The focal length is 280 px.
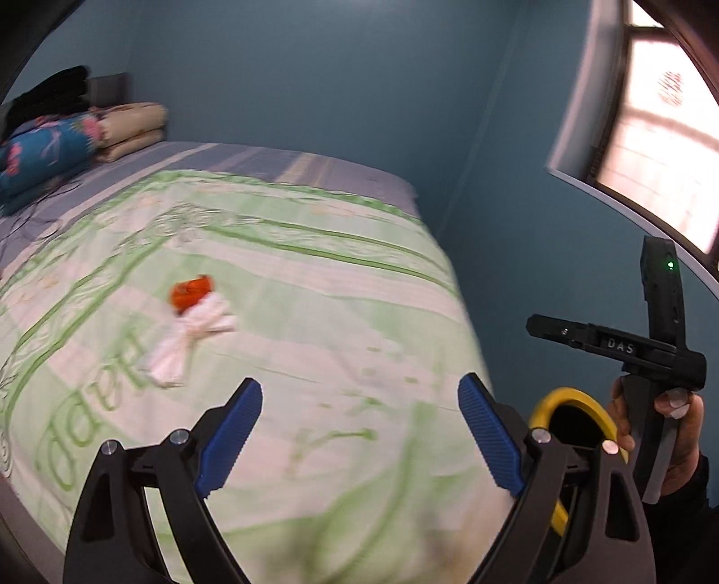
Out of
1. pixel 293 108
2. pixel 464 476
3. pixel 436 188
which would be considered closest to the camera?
pixel 464 476

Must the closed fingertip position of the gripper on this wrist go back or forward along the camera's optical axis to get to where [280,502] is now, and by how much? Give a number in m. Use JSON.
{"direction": "forward", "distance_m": 0.055}

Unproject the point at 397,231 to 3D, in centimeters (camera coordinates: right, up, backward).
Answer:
(9.3, 18.1, -65.1)

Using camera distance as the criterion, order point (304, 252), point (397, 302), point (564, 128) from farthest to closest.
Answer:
point (564, 128) → point (304, 252) → point (397, 302)

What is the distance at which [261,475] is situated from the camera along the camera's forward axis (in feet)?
0.66

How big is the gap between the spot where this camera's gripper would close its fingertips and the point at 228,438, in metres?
0.07

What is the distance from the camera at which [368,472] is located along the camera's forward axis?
0.23 metres

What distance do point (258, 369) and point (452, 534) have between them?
0.903 feet

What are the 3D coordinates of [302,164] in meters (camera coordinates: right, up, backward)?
(-0.280, 0.687, -1.203)

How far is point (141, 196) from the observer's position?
540mm

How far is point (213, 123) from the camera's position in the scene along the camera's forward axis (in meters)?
1.32

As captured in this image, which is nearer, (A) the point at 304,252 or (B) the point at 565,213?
(A) the point at 304,252

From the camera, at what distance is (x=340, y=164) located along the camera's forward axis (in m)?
1.36

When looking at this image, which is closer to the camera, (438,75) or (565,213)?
(565,213)

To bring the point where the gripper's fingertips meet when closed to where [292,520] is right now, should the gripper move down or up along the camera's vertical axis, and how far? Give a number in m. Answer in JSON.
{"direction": "down", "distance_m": 0.145}

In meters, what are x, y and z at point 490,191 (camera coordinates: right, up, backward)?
(0.634, 0.555, -1.156)

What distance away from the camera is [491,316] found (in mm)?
980

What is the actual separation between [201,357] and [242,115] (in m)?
1.70

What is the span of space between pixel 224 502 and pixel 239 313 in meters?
0.25

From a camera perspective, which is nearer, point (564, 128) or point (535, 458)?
point (535, 458)

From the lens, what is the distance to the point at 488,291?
1041 mm

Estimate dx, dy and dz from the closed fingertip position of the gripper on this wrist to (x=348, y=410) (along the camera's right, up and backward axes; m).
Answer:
(-0.012, -0.078, -0.151)

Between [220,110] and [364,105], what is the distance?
0.92m

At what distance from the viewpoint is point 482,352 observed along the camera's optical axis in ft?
3.20

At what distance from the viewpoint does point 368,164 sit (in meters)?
1.51

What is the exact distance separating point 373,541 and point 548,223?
943mm

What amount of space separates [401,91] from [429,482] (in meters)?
1.71
